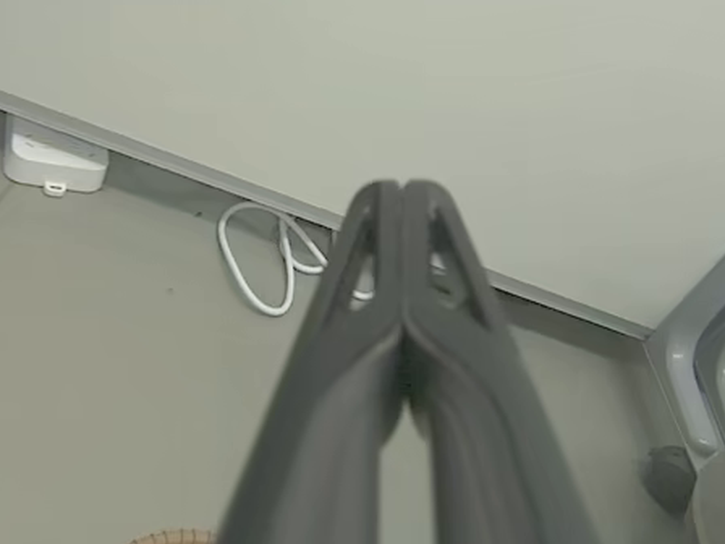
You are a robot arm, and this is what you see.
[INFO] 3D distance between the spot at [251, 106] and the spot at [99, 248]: 201 mm
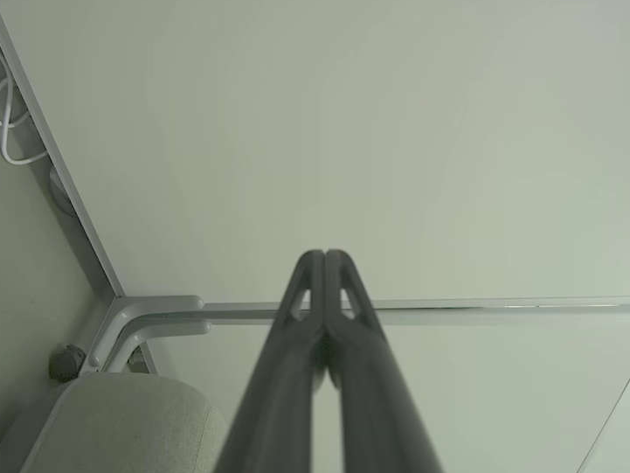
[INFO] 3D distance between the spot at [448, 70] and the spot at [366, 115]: 136 mm
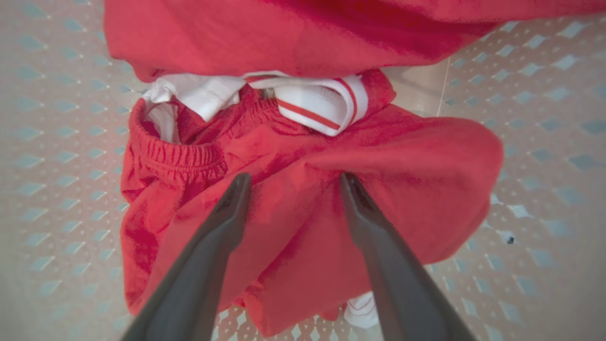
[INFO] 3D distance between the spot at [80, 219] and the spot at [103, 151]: 41 mm
